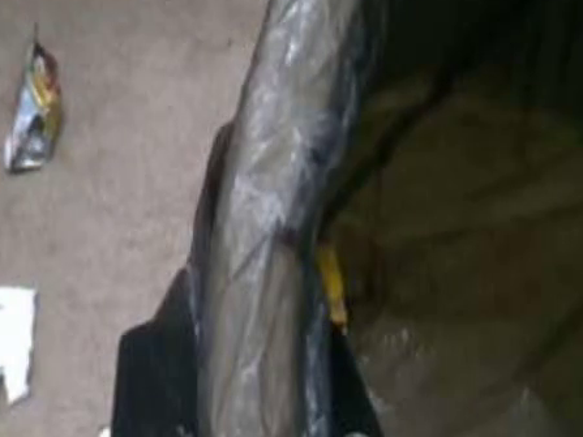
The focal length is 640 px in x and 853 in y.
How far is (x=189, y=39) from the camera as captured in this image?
1.08m

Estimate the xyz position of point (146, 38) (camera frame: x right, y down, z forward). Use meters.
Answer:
(-0.239, -0.223, 1.063)

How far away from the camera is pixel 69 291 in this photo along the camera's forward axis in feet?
2.22

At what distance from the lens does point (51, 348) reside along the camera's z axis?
24.49 inches

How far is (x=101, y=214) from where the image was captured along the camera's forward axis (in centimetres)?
76.4

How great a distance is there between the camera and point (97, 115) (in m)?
0.89

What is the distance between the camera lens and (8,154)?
2.597 ft

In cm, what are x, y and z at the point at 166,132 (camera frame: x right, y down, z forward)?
(-17.5, -9.0, 89.9)

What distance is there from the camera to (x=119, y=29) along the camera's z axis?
1.07 meters

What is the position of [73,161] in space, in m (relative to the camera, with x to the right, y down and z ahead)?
(-0.285, -0.058, 0.821)

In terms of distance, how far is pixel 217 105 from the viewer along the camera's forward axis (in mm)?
967

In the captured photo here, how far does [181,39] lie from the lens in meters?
1.07
